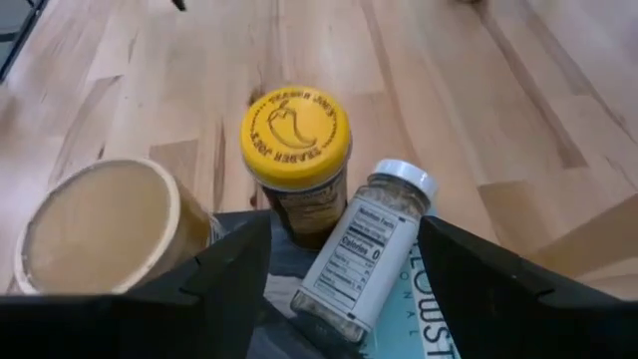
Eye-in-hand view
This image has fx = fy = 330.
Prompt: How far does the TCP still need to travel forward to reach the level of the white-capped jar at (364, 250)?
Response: 0.05 m

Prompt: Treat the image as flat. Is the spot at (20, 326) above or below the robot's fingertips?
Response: below

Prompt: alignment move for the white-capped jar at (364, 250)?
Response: 0.02 m to the right, 0.04 m down

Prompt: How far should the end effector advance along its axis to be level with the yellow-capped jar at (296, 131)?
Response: 0.04 m

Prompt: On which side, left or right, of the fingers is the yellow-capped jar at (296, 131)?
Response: left

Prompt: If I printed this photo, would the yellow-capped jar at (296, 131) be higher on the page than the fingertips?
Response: yes

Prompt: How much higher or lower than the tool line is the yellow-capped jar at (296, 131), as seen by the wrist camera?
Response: 0.03 m up

